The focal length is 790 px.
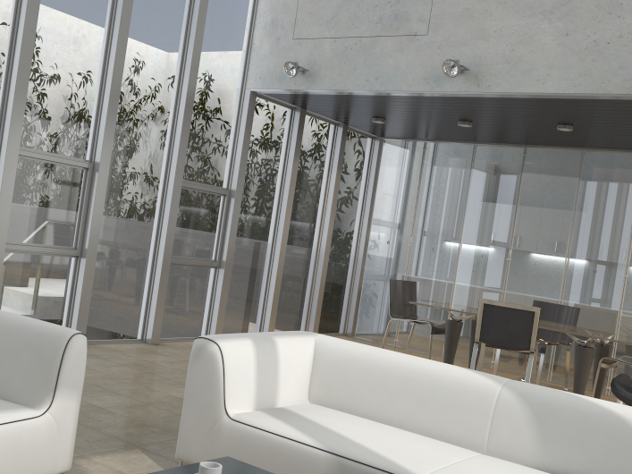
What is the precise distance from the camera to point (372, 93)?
24.8ft

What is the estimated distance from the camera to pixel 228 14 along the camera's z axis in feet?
26.7

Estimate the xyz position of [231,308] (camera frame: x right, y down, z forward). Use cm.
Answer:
(-94, 79, 870)

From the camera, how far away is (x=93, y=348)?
695 centimetres

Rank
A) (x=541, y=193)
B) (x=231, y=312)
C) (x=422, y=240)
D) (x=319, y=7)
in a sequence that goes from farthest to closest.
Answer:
(x=422, y=240) > (x=541, y=193) > (x=231, y=312) > (x=319, y=7)

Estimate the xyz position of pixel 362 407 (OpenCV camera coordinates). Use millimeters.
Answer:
(237, 871, 4049)

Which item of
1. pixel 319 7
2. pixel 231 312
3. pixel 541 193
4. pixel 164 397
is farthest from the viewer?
pixel 541 193

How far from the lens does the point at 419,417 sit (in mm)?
3865

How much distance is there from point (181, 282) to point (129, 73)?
2.14 metres

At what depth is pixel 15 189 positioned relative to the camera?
20.8 ft

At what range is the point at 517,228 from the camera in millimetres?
9431

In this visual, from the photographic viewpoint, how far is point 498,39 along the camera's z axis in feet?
22.4

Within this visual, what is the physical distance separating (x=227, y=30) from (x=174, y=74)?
0.89m

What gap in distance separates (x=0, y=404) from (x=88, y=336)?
399 centimetres

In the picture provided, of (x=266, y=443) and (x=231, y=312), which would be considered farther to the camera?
(x=231, y=312)

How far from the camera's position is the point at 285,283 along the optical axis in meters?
9.47

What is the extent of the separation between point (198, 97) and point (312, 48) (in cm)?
124

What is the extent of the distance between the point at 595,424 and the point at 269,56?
18.9 feet

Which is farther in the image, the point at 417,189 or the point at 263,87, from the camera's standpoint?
the point at 417,189

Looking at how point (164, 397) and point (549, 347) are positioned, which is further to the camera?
point (549, 347)

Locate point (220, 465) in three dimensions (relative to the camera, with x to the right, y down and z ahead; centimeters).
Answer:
(-32, 76, 263)

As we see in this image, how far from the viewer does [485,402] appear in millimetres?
3713

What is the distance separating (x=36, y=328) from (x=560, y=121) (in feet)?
18.8
